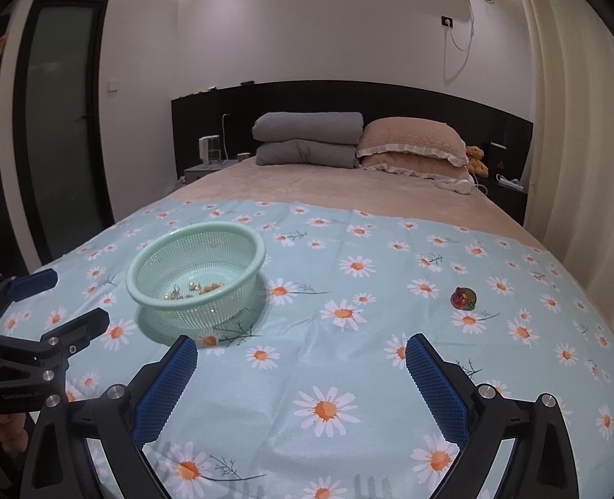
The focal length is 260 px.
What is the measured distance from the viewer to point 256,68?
64.69 inches

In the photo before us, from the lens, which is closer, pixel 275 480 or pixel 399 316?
pixel 275 480

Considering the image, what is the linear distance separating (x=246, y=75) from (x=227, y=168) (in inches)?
39.16

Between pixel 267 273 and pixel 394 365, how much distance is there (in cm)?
24.8

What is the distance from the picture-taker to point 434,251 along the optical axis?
522mm

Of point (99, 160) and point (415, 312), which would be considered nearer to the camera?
point (415, 312)

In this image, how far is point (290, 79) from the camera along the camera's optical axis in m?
1.636

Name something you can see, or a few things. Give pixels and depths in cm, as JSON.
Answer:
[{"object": "cloth", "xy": [341, 384], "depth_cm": 25.1}, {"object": "basket", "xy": [195, 275], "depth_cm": 41.7}]

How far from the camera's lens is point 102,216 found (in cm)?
143.1

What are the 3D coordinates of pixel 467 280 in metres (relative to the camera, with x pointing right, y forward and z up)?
(0.306, 0.423, -0.054)

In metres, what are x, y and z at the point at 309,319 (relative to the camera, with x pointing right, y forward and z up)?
(0.004, 0.340, -0.093)

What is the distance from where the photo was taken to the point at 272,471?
162 millimetres

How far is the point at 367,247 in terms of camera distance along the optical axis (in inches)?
20.44

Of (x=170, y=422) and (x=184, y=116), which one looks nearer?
(x=170, y=422)

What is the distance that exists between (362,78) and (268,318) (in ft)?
5.982

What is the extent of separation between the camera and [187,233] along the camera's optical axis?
409mm

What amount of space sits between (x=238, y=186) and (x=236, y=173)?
0.287 m

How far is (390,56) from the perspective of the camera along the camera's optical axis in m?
1.400
